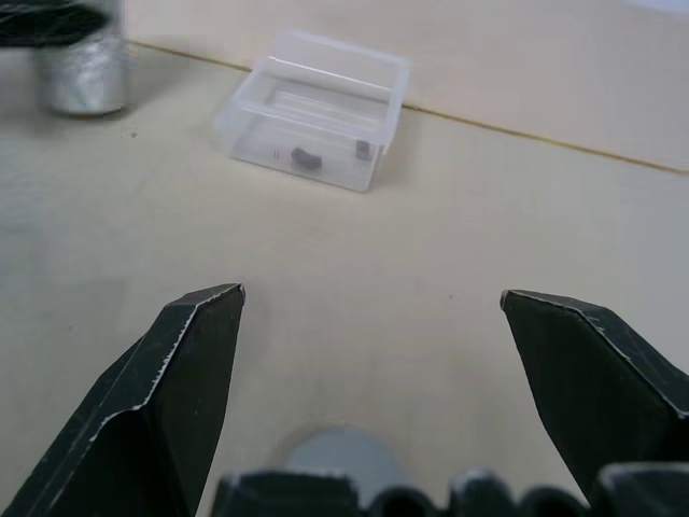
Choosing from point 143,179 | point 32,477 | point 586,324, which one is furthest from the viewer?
point 143,179

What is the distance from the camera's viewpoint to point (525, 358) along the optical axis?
93 millimetres

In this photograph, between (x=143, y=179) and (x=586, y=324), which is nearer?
(x=586, y=324)

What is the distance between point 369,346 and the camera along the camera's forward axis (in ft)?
0.611

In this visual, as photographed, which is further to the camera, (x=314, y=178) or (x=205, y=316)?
(x=314, y=178)

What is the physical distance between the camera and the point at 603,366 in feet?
0.222

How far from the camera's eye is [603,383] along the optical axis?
0.222 feet

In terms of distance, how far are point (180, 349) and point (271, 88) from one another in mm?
272

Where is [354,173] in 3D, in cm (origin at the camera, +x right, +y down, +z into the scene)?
(0.9, -4.9, 25.6)

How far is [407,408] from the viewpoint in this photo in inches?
6.52

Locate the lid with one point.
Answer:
(341, 457)

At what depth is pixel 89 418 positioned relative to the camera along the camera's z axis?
0.056m

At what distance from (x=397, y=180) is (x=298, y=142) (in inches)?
2.61

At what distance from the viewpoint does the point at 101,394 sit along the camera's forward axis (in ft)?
0.193

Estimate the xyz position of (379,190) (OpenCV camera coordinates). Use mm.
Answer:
(25, -41, 262)

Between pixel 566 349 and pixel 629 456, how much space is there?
0.019m

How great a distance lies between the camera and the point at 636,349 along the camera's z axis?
0.066 m

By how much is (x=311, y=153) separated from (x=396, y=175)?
2.25 inches
